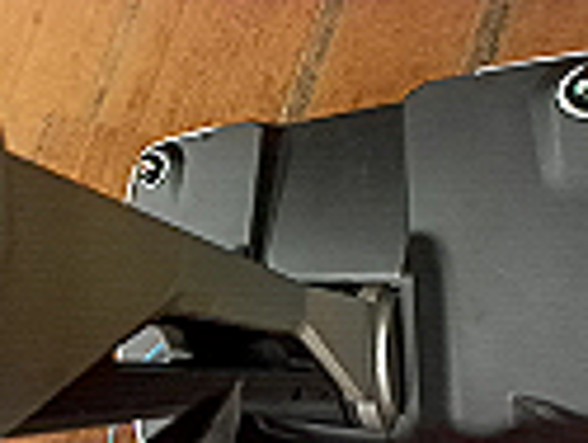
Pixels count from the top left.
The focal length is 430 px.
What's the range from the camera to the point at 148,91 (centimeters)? It's 110 cm away.
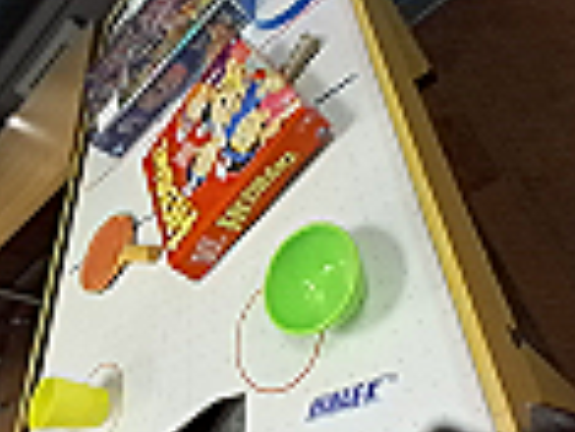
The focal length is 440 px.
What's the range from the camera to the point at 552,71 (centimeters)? It's 128 cm away.
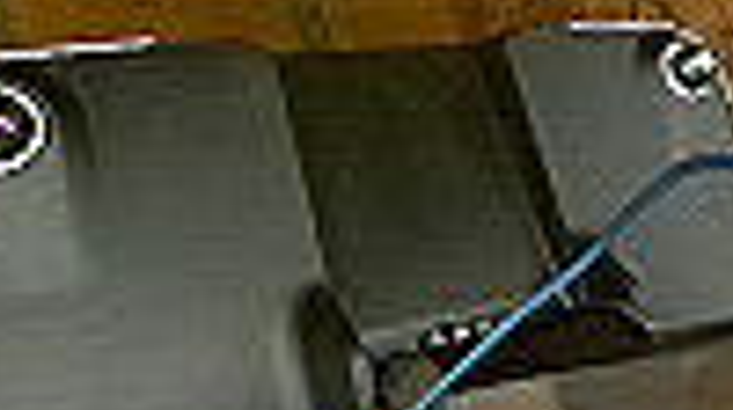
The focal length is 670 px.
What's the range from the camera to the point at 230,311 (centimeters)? It's 41 cm away.
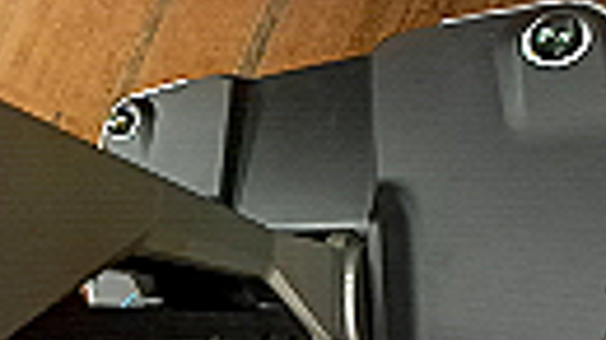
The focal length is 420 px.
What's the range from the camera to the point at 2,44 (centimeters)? It's 121 cm away.
